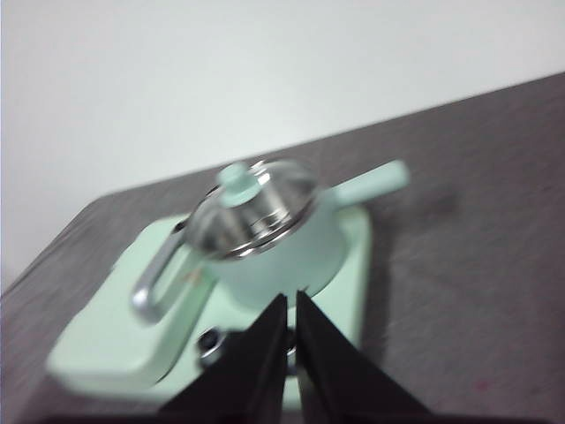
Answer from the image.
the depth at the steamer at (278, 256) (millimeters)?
Maybe 369 mm.
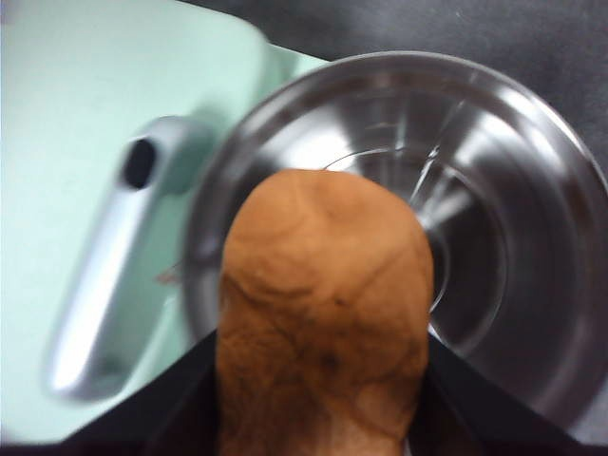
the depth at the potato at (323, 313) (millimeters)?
Maybe 78 mm.
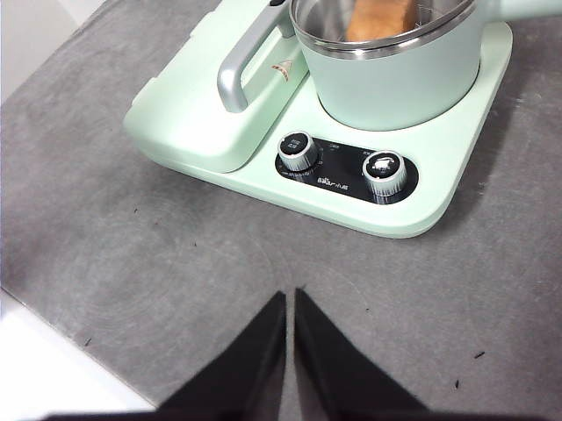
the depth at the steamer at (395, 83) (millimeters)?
Maybe 311 mm.
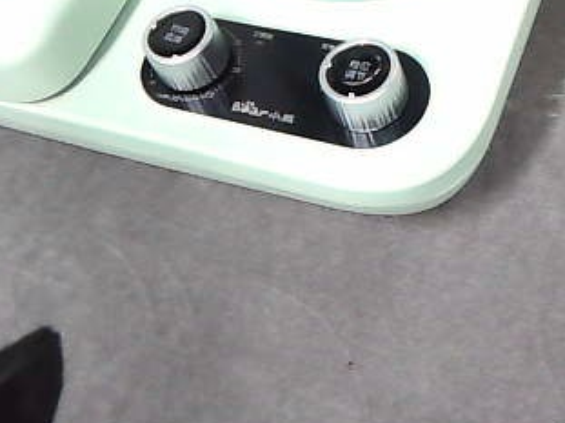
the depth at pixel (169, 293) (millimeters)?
Maybe 384 mm.
